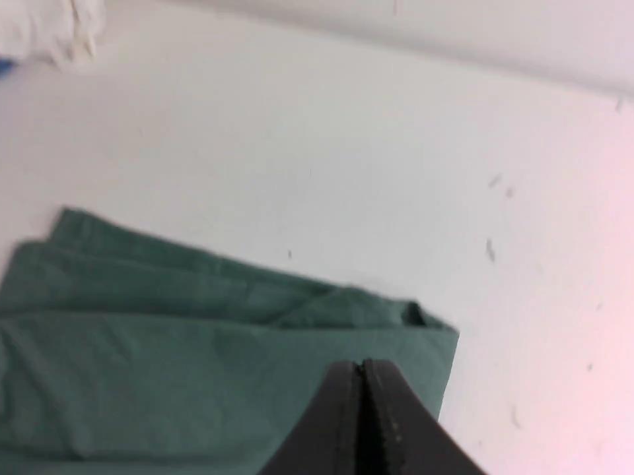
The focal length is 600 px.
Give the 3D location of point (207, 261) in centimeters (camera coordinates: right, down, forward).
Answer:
(-8.6, 1.9, 47.6)

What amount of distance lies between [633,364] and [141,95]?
0.480 m

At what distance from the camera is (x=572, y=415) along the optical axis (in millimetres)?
424

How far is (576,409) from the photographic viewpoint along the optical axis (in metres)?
0.427

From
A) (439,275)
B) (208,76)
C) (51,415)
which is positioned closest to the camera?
(51,415)

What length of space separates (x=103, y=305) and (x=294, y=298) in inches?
5.53

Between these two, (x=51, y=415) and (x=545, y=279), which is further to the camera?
(x=545, y=279)

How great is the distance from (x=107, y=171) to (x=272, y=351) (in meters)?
0.226

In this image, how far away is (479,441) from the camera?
416mm

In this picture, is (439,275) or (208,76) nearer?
(439,275)

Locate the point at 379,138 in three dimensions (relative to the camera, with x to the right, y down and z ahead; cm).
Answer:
(5.7, -9.1, 55.0)

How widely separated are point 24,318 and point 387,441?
15.79 inches

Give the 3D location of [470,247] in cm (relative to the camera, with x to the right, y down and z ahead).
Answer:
(12.8, 0.8, 49.3)

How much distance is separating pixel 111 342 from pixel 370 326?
18.4cm

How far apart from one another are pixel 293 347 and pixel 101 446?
136 millimetres

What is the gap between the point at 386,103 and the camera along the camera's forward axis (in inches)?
22.48

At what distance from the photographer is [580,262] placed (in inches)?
19.15

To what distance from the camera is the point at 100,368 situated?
403 mm

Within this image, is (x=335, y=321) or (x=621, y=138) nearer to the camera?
(x=335, y=321)

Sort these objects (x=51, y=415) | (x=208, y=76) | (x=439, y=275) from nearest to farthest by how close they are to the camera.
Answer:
(x=51, y=415) → (x=439, y=275) → (x=208, y=76)

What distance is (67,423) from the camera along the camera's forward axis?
0.384 m

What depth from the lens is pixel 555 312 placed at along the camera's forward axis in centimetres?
46.4

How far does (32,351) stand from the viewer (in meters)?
0.407
